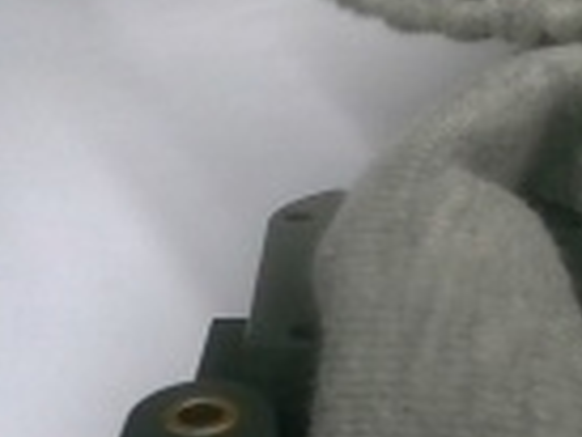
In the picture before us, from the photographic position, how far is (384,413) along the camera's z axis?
69 mm

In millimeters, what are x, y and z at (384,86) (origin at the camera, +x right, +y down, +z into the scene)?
(18, -25, 173)

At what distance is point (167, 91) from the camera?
0.17m

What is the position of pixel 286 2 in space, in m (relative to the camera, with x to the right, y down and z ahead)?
(0.000, -0.044, 0.188)

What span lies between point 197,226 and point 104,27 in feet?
0.17

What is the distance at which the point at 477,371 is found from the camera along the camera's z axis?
0.07 m

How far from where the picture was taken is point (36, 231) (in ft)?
0.51

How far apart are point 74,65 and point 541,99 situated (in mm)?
111

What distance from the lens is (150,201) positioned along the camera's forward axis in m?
0.16

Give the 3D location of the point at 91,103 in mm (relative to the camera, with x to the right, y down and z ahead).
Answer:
(-36, -21, 171)

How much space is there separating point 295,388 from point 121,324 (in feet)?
0.23

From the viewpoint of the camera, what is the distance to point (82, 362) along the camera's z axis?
139 millimetres

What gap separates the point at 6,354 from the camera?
0.14 m

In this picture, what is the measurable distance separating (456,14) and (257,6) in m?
0.09

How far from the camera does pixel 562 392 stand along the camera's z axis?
0.07m

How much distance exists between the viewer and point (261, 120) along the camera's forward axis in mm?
168
